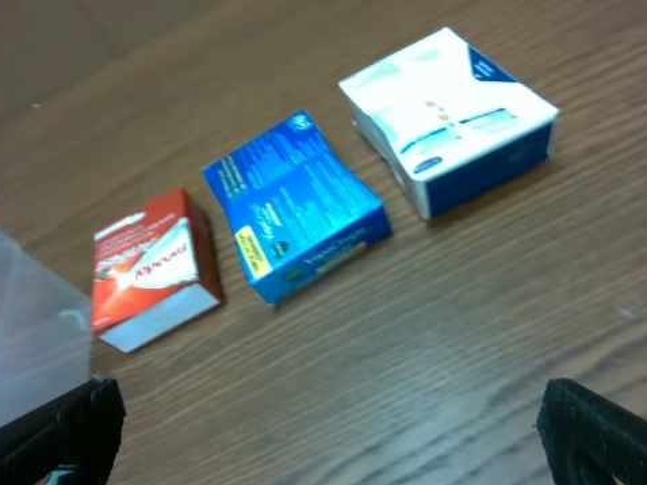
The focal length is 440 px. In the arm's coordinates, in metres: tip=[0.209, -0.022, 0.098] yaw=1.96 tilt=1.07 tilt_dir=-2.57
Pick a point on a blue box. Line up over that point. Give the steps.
Blue box: pixel (306, 214)
Where the gripper would land: (410, 474)
Offset right in the picture ≈ -0.039 m
Offset up in the picture ≈ 0.124 m
Picture right, in the arm's axes = (cos(yaw), sin(yaw)) = (cos(1.96), sin(1.96)) = (-0.379, 0.925)
Picture up, in the arm's axes = (-sin(yaw), cos(yaw)) = (-0.925, -0.379)
Move = offset right * picture right + offset up * picture up = -0.039 * (-0.379, 0.925) + 0.124 * (-0.925, -0.379) = (-0.100, -0.083) m
Target = tip + move = (0.209, -0.022) + (-0.100, -0.083) = (0.109, -0.105) m
Distance to move = sqrt((-0.100)^2 + (-0.083)^2) = 0.130 m
Lined up to begin with (within 0.02 m)? 0.130 >= 0.02, so no
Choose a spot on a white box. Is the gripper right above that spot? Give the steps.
White box: pixel (454, 121)
Where the gripper would land: (410, 474)
Offset right in the picture ≈ 0.046 m
Offset up in the picture ≈ 0.160 m
Picture right, in the arm's axes = (cos(yaw), sin(yaw)) = (cos(1.96), sin(1.96)) = (-0.379, 0.925)
Picture up, in the arm's axes = (-sin(yaw), cos(yaw)) = (-0.925, -0.379)
Move = offset right * picture right + offset up * picture up = 0.046 * (-0.379, 0.925) + 0.160 * (-0.925, -0.379) = (-0.165, -0.018) m
Target = tip + move = (0.209, -0.022) + (-0.165, -0.018) = (0.044, -0.040) m
Distance to move = sqrt((-0.165)^2 + (-0.018)^2) = 0.166 m
Lined up (within 0.02 m)? 0.166 >= 0.02, so no
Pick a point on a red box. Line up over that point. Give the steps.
Red box: pixel (156, 286)
Where the gripper would land: (410, 474)
Offset right in the picture ≈ -0.130 m
Offset up in the picture ≈ 0.095 m
Picture right, in the arm's axes = (cos(yaw), sin(yaw)) = (cos(1.96), sin(1.96)) = (-0.379, 0.925)
Picture up, in the arm's axes = (-sin(yaw), cos(yaw)) = (-0.925, -0.379)
Move = offset right * picture right + offset up * picture up = -0.130 * (-0.379, 0.925) + 0.095 * (-0.925, -0.379) = (-0.039, -0.156) m
Target = tip + move = (0.209, -0.022) + (-0.039, -0.156) = (0.170, -0.178) m
Distance to move = sqrt((-0.039)^2 + (-0.156)^2) = 0.161 m
Lined up to begin with (within 0.02 m)? 0.161 >= 0.02, so no
